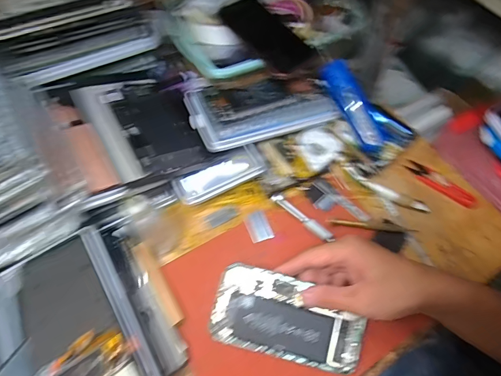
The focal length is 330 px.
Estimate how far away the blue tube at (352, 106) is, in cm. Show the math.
Opposite edges: (326, 62), (380, 150)
True size ≈ 14.4 cm
Apparent size = sqrt((380 - 326)^2 + (150 - 62)^2) = 103 px
Depth = focal length * true size / apparent size = 330 * 14.4 / 103 = 46.1 cm
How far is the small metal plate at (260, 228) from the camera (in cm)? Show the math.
Opposite edges: (253, 211), (264, 240)
True size ≈ 3.7 cm
Apparent size = sqrt((264 - 253)^2 + (240 - 211)^2) = 31 px
Depth = focal length * true size / apparent size = 330 * 3.7 / 31 = 39.4 cm
